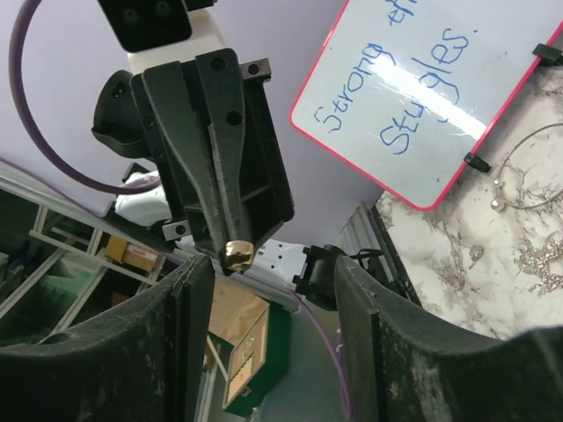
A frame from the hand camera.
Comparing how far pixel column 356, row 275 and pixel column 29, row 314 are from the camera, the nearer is pixel column 356, row 275.
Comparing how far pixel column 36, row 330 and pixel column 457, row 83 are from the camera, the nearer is pixel column 457, row 83.
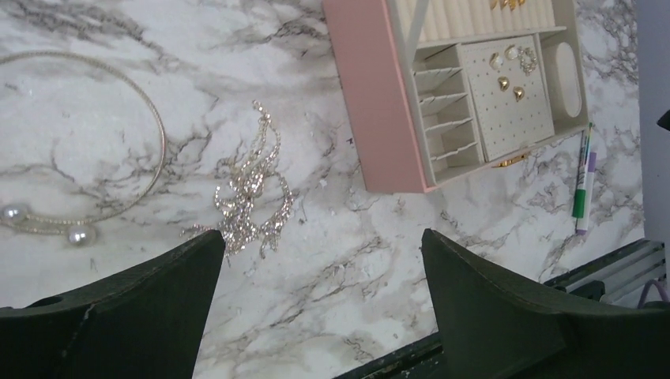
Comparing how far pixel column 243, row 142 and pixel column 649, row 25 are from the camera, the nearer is pixel column 243, row 142.
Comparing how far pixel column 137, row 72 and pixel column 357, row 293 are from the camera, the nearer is pixel column 137, row 72.
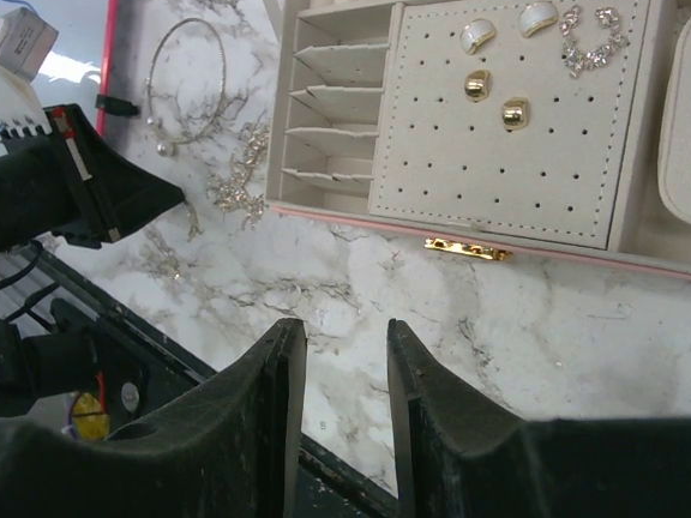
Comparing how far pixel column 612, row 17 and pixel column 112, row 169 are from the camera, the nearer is pixel column 612, row 17.
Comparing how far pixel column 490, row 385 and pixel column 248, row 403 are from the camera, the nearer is pixel column 248, row 403.
